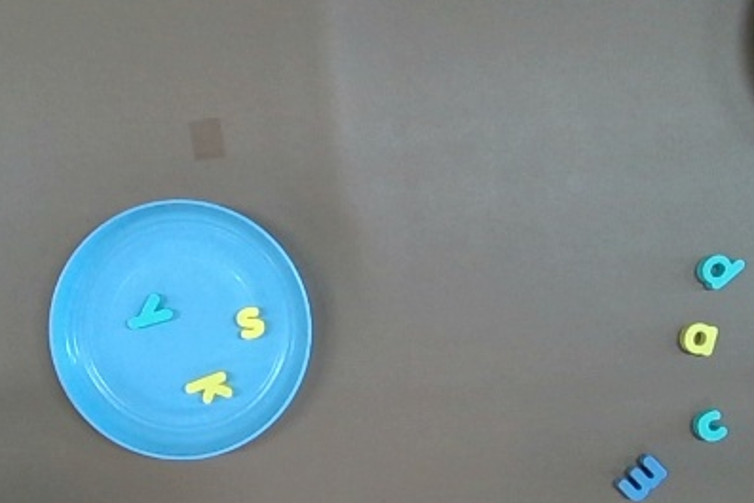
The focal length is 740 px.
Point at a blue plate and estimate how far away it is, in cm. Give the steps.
Location: (99, 388)
Opposite edges: (48, 330), (312, 330)
Size in the image = 312 − 48 = 264 px
Real size ≈ 20.0 cm
Distance from the camera = focal length × real size ÷ size in the image = 740 × 20.0 ÷ 264 = 56.1 cm
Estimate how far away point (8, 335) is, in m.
0.58
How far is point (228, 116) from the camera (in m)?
0.56
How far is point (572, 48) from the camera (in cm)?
56.3
